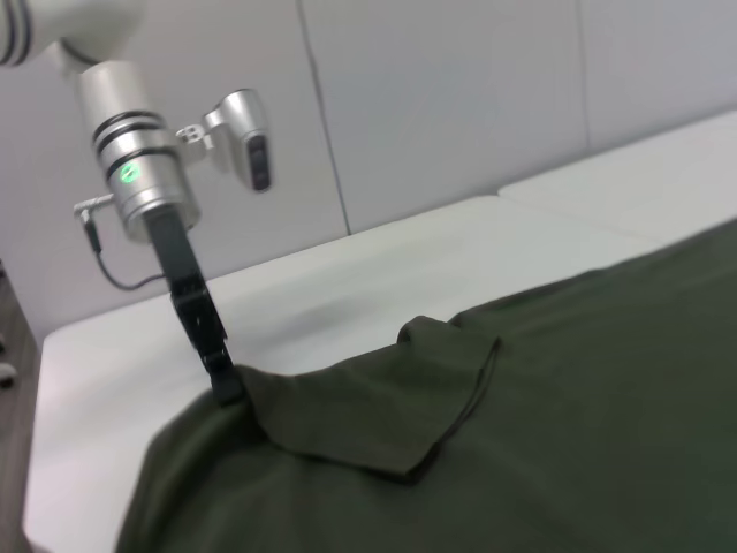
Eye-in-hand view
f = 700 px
### Which one is closer to the lens, the surface at (329, 379) or the surface at (453, 240), in this image? Answer in a sentence.
Depth-wise, of the surface at (329, 379) and the surface at (453, 240), the nearer is the surface at (329, 379).

### Range to the surface at (590, 362)? Tell me briefly.
The surface at (590, 362) is at a depth of 51.1 cm.

### Could you tell me how far apart the surface at (485, 333) and the surface at (590, 362) really are? Answer in a sentence.
The distance of the surface at (485, 333) from the surface at (590, 362) is about 9.8 cm.

### Estimate depth: the surface at (485, 333). Answer in a sentence.
The surface at (485, 333) has a depth from the camera of 58.3 cm.

### Which is closer to where the photo was taken from, the surface at (42, 281) or the surface at (538, 322)? Answer in a sentence.
The surface at (42, 281) and the surface at (538, 322) differ in depth, and the closer of them is the surface at (538, 322).

